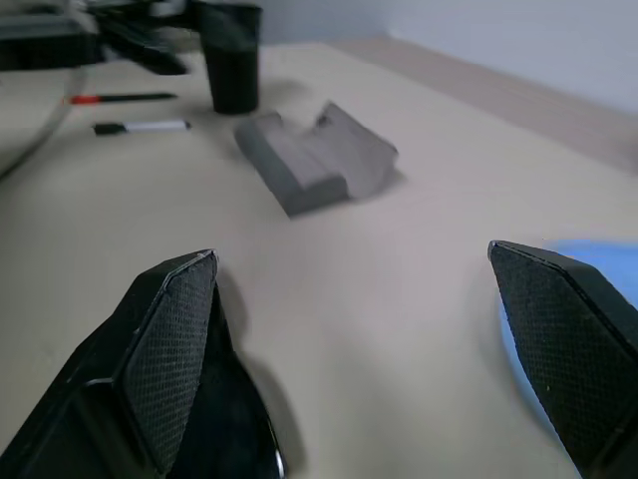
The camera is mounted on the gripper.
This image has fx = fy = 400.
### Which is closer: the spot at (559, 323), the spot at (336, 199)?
The spot at (559, 323).

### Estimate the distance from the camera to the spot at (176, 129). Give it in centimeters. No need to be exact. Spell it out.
Forty-nine centimetres.

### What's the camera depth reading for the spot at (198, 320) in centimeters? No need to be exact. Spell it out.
Nine centimetres.

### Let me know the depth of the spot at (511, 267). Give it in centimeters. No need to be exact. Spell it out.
Nine centimetres.

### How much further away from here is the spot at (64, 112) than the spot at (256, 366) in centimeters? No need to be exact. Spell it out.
Twenty-nine centimetres.

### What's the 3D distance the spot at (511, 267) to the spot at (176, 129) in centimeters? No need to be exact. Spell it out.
Forty-seven centimetres.

